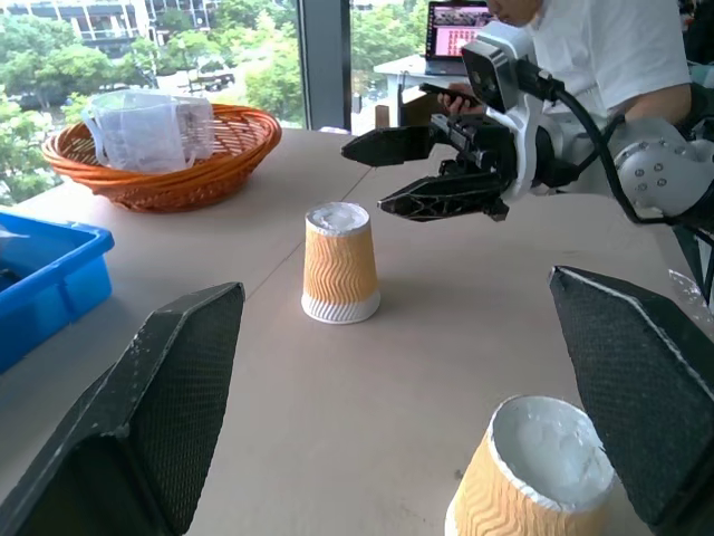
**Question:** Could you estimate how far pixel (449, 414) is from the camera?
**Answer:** Around 11.5 inches.

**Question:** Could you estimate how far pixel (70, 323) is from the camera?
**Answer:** Around 14.6 inches.

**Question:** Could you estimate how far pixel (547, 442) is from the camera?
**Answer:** Around 7.3 inches.

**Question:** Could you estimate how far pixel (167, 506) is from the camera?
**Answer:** Around 2.5 inches.

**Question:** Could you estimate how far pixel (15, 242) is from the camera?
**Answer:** Around 16.5 inches.

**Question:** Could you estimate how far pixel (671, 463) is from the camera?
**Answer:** Around 2.5 inches.

